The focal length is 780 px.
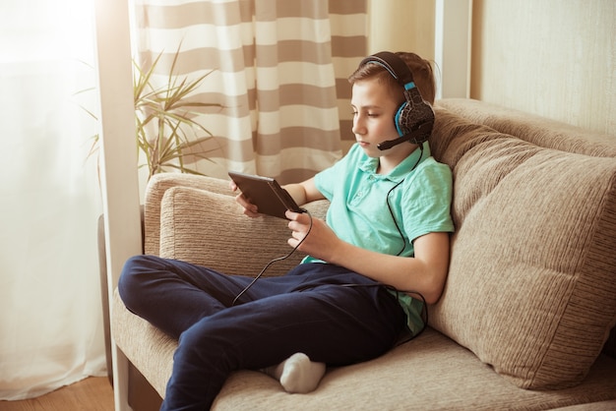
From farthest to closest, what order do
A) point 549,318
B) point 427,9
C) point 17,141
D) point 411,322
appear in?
point 427,9
point 17,141
point 411,322
point 549,318

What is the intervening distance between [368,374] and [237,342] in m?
0.25

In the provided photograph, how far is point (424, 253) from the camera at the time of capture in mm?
1583

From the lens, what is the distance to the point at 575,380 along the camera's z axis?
1.38 m

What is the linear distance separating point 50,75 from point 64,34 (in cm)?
12

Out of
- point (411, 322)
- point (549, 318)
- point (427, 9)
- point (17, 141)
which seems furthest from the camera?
point (427, 9)

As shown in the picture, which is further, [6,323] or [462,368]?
[6,323]

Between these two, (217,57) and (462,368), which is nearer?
(462,368)

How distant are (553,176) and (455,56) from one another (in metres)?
1.01

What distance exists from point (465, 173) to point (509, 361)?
17.7 inches

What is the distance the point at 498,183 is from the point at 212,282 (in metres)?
0.66

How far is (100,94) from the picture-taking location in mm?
1935

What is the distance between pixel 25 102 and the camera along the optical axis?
2.27m

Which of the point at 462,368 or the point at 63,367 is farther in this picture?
the point at 63,367

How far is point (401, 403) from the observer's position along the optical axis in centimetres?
131

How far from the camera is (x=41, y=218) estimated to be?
2.35m

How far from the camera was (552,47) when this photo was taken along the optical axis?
77.8 inches

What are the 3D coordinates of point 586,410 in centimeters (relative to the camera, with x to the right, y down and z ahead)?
(46, 34, 128)

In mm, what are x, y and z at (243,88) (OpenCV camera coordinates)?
(-209, -382, 2537)

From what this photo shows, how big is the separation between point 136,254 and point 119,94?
417 mm

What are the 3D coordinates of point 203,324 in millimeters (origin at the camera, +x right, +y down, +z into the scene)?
(-196, 223, 1459)

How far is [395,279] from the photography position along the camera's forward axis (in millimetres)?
1583

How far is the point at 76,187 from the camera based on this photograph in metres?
2.38
